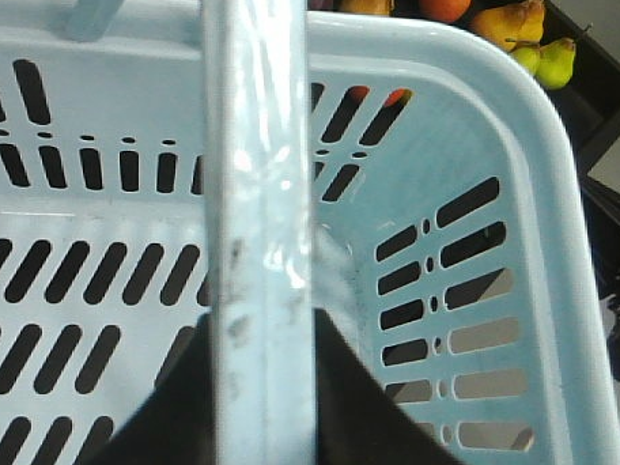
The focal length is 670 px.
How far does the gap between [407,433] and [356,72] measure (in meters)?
0.17

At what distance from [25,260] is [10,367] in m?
0.05

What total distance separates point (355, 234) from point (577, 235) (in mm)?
138

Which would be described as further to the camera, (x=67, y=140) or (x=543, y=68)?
(x=543, y=68)

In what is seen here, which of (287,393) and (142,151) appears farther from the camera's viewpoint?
(142,151)

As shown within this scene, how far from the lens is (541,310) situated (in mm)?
222

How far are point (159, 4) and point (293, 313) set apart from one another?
5.85 inches

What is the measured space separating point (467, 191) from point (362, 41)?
0.235 ft

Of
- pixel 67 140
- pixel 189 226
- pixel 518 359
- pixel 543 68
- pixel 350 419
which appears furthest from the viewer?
pixel 543 68

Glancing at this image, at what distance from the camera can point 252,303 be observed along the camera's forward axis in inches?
3.51

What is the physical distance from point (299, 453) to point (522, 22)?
104.1 cm

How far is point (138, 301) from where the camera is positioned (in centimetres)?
32.7

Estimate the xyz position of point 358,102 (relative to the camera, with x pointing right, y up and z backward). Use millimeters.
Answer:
(19, 51, -264)

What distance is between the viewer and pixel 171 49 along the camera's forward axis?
8.58 inches

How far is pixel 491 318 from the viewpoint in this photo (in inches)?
9.60

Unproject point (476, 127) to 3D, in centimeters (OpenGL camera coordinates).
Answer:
(5.9, 3.7, -24.1)

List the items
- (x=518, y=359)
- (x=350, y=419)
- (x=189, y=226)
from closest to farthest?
(x=350, y=419), (x=518, y=359), (x=189, y=226)

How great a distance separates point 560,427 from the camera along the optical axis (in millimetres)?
213

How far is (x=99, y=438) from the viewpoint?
12.07 inches

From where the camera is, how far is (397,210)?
0.30m

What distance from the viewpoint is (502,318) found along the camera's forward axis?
24.1cm

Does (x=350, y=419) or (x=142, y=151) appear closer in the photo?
(x=350, y=419)

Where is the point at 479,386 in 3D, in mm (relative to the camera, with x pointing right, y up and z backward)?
(64, -58, -266)
